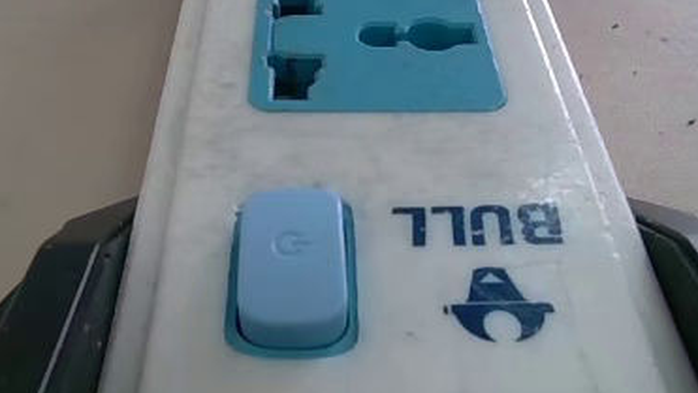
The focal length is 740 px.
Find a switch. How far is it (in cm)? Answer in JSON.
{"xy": [290, 279], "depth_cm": 7.1}
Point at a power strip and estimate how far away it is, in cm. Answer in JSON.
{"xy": [396, 348], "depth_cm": 6.9}
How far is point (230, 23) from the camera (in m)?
0.108
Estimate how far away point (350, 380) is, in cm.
6.7
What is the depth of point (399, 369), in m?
0.068
